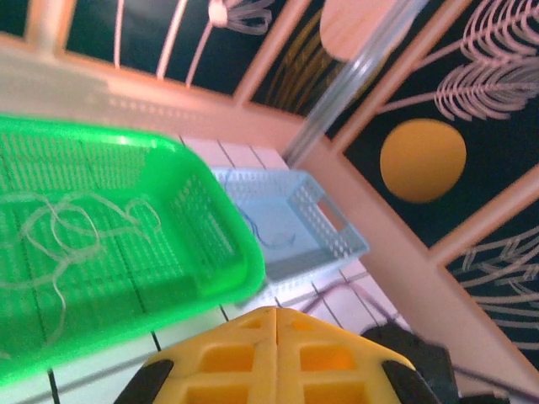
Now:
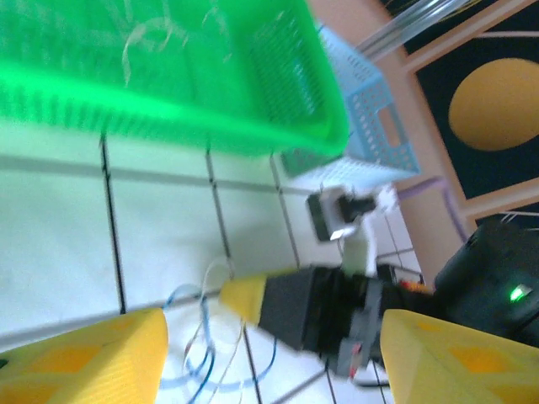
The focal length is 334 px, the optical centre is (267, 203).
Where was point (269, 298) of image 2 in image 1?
out of view
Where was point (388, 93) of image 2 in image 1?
[318, 187]
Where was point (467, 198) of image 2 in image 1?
[429, 247]
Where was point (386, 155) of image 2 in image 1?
[336, 240]
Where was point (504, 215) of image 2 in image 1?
[465, 256]
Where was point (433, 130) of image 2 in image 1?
[376, 196]
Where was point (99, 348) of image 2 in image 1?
on the gripper
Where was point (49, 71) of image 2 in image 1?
out of view
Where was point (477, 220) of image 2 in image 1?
[446, 267]
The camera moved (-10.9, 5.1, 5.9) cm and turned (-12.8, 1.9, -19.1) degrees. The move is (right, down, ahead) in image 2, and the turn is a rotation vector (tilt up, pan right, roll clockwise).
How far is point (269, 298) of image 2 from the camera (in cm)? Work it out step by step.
Same point in image 1: out of view, so can't triangulate
Estimated depth ≈ 22.8 cm
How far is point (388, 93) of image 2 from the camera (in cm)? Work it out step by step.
Same point in image 1: (318, 187)
Lens distortion: small
With the camera's turn undone = (318, 187) rotated by (12.8, -1.9, 19.1) degrees = (323, 128)
Disparity in x = 323 − 388 = -65 px
Pixels from centre = 323 − 267 = 56 px
Depth = (focal length × move right − pixels from centre × move ahead) / disparity = (334 × (-10.9) − 56 × 5.9) / (-65) = (-3640.6 − 330.4) / (-65) = -3971 / (-65) = 61.1 cm
